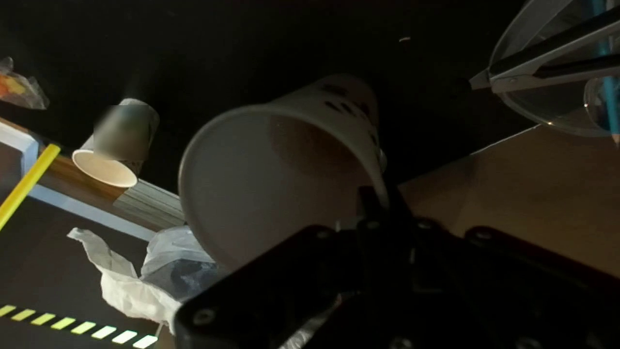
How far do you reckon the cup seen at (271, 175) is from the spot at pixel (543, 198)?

32.4 centimeters

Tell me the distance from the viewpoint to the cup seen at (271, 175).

23.2 centimeters

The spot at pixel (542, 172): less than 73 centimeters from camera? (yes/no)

Yes

